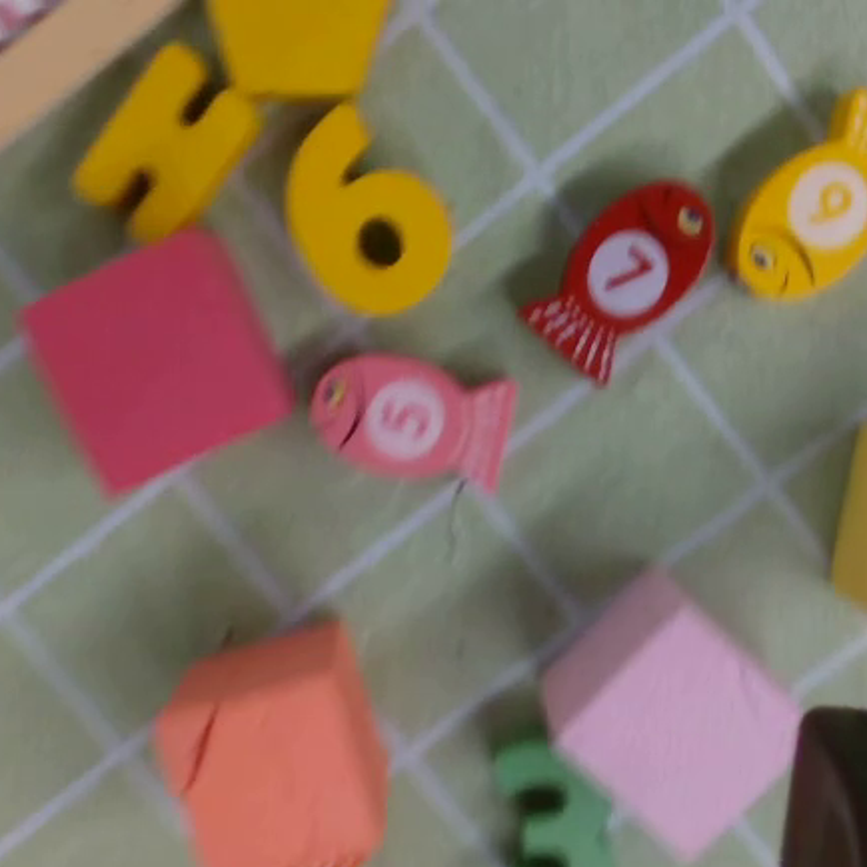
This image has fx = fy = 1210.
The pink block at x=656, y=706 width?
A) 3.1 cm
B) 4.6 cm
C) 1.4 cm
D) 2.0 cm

B

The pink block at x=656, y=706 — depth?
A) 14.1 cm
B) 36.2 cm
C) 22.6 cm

C

